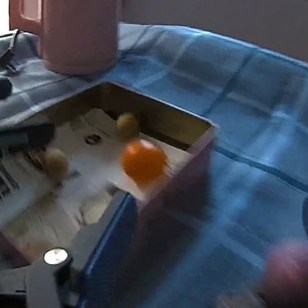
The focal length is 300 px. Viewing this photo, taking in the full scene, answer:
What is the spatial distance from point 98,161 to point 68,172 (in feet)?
0.11

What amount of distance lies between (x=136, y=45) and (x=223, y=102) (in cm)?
21.5

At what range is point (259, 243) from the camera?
0.22 meters

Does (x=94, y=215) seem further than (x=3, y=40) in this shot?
No

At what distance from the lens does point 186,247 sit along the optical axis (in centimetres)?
21.8

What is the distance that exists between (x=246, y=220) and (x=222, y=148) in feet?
0.35

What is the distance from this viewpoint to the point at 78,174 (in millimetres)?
275

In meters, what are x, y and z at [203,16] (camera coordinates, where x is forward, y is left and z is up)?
(1.269, -0.215, 0.632)

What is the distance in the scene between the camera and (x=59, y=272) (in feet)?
0.25

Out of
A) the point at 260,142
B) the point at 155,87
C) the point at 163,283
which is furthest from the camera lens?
the point at 155,87

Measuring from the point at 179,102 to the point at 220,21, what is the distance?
1.10m

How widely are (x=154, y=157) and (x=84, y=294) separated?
19.1cm

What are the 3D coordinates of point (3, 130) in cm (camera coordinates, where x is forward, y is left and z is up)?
(14.8, 8.2, 1.0)

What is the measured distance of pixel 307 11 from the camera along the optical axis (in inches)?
56.37

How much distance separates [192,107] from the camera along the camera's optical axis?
15.35 inches

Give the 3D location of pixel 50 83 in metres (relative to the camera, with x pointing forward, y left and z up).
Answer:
(0.410, 0.154, 0.096)

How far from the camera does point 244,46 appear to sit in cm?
44.6

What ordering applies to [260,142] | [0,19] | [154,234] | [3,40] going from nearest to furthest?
[154,234] → [260,142] → [3,40] → [0,19]

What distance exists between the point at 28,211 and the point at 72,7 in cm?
30.7

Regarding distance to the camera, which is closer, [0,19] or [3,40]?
[3,40]

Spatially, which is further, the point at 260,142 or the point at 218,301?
the point at 260,142

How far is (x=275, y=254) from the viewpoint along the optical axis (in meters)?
0.17

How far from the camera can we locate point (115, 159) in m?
0.30
